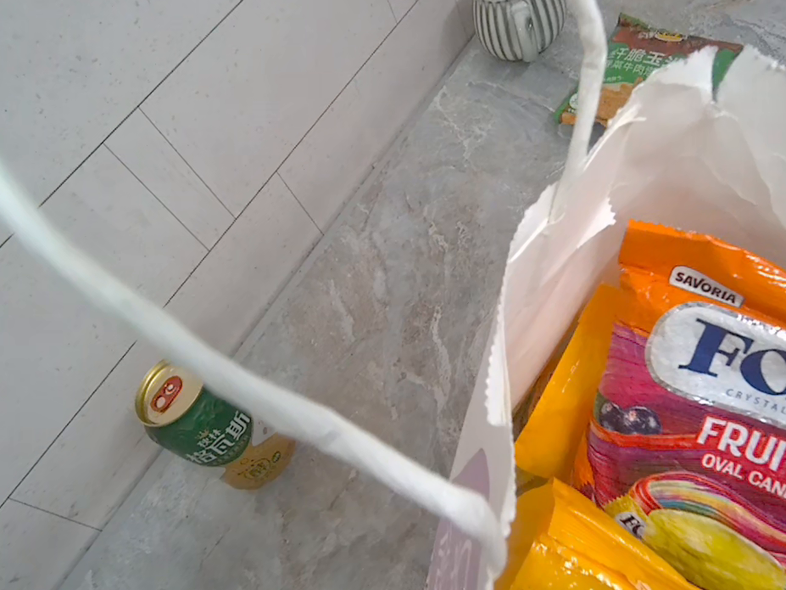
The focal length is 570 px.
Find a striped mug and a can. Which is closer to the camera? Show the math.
Striped mug: pixel (527, 31), depth ≈ 61.0 cm
Can: pixel (194, 424), depth ≈ 38.4 cm
Compare the depths: 38.4 < 61.0
Closer: can
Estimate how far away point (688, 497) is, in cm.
22.1
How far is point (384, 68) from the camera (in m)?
0.63
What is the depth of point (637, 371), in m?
0.21
